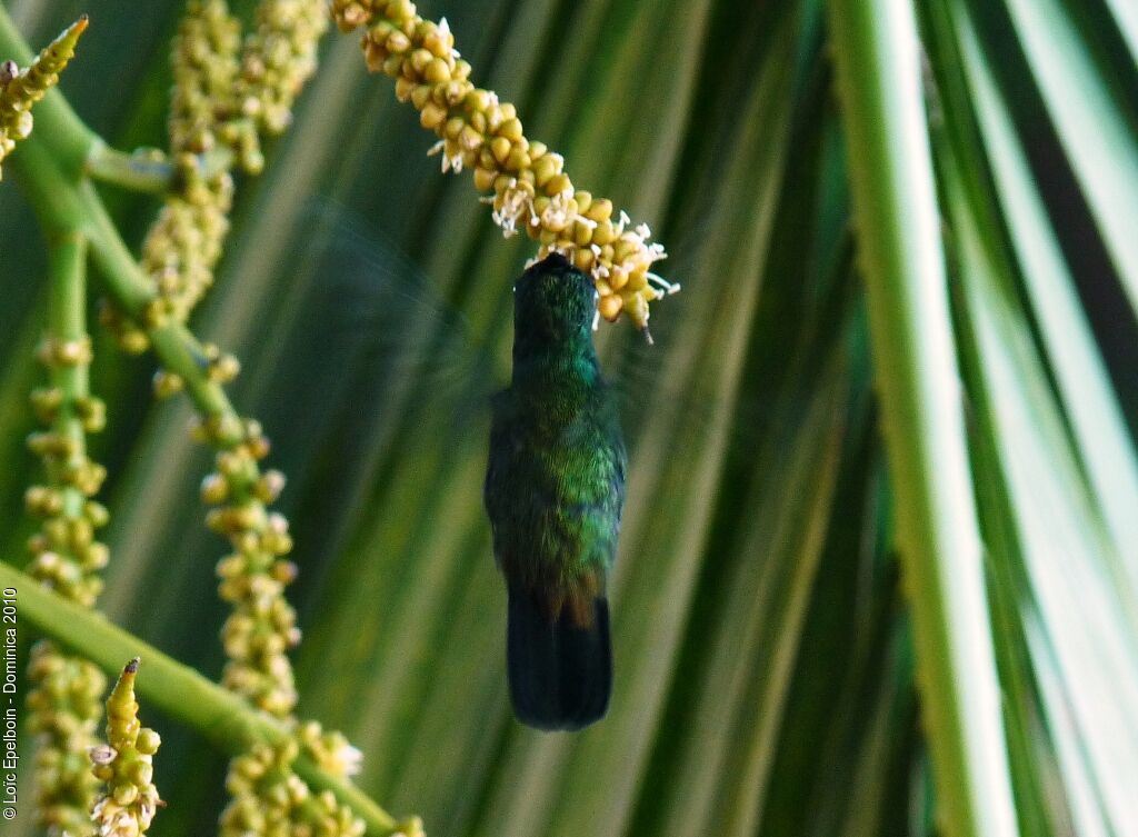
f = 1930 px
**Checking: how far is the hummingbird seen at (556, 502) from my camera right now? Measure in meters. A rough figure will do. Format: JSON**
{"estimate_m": 0.38}

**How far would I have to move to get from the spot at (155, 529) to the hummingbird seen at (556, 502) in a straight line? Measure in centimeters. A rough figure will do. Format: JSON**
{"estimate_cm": 13}

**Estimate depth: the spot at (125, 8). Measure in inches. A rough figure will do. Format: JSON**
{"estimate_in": 19}

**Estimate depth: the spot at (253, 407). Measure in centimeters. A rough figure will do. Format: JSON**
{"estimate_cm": 48}

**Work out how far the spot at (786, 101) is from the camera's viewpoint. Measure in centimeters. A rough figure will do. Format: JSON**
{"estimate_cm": 44}

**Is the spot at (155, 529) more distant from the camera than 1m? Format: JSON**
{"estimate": false}

